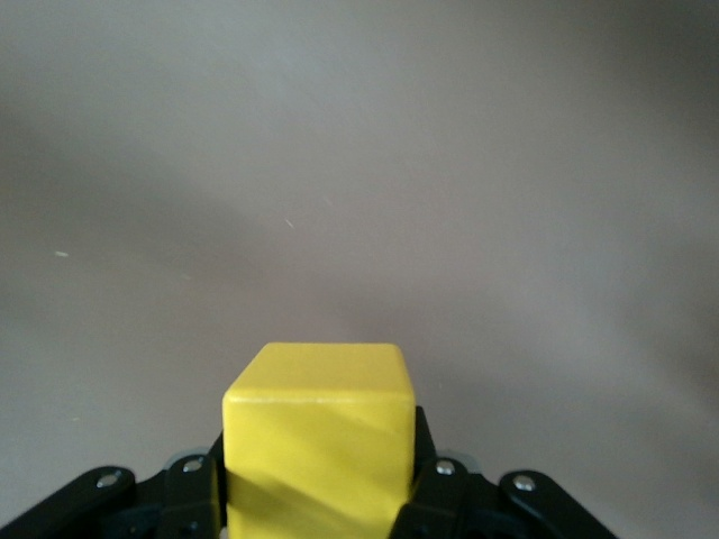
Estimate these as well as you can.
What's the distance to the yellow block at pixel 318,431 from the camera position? 4.6 inches or so.
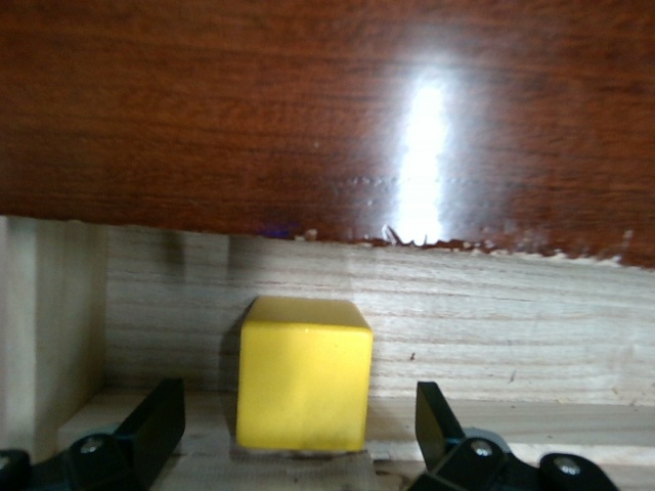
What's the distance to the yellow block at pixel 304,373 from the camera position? 5.9 inches or so.
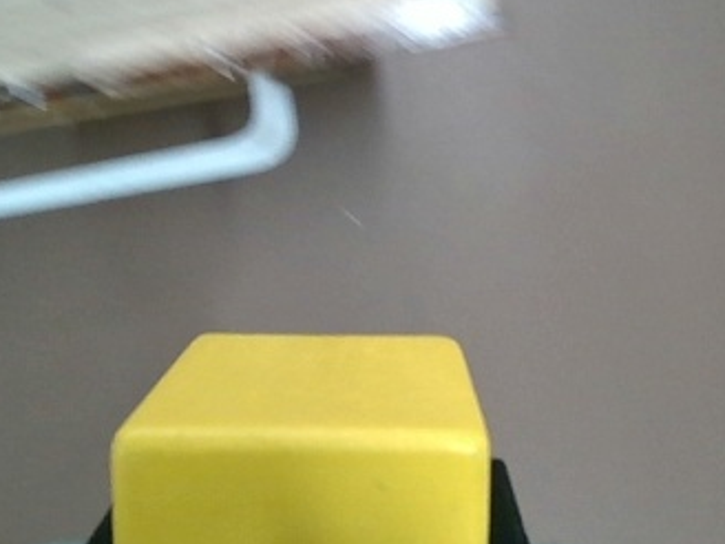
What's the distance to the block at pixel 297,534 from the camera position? 4.7 inches or so.
